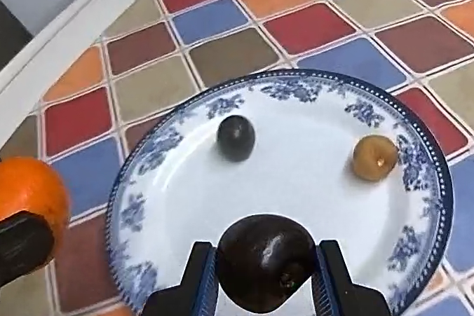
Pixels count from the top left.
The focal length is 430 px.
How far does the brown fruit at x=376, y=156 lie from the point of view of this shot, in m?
0.253 m
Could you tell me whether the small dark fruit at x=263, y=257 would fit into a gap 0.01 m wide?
no
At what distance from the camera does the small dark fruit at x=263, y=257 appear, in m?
0.108 m
